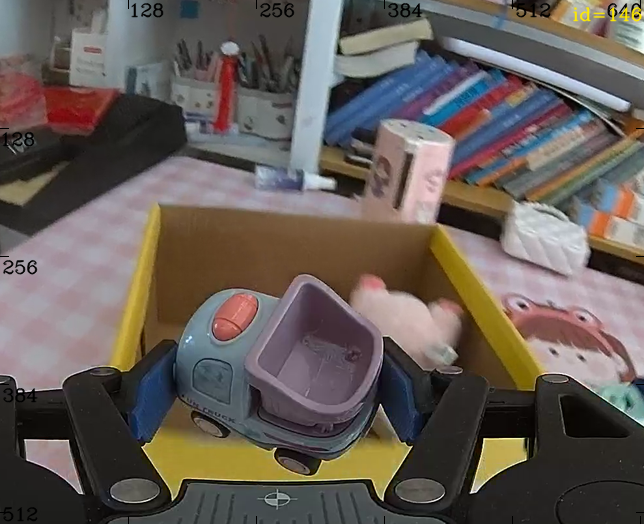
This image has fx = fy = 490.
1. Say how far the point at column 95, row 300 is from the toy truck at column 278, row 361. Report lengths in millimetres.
357
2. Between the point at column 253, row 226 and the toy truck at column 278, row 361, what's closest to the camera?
toy truck at column 278, row 361
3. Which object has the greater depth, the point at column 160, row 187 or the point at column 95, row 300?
point at column 160, row 187
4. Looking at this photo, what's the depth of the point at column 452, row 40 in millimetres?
625
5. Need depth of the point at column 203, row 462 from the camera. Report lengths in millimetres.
195
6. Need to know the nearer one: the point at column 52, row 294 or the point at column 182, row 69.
point at column 52, row 294
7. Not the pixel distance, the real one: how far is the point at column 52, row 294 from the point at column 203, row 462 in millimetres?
301
